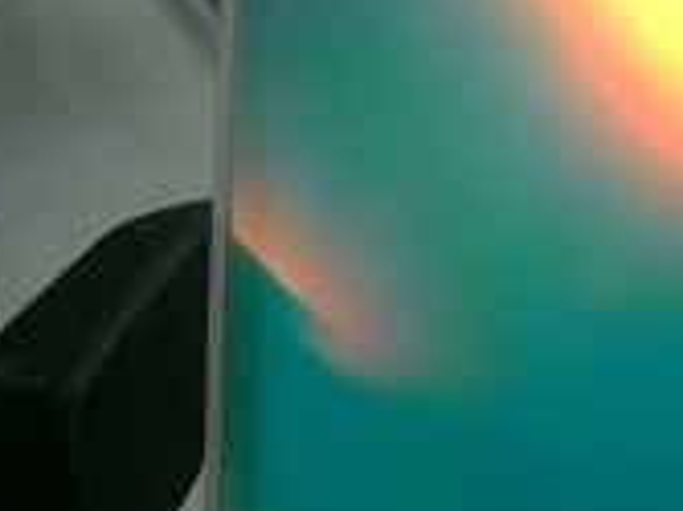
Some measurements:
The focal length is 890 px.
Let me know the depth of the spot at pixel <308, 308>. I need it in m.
~0.080 m.
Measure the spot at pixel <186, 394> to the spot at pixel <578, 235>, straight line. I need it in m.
~0.037 m.
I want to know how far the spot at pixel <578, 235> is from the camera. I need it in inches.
~3.0 in.
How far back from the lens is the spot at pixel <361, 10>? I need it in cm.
~8.1 cm.
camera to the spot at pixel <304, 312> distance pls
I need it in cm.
~8.0 cm.
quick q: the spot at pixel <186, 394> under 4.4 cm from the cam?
No.
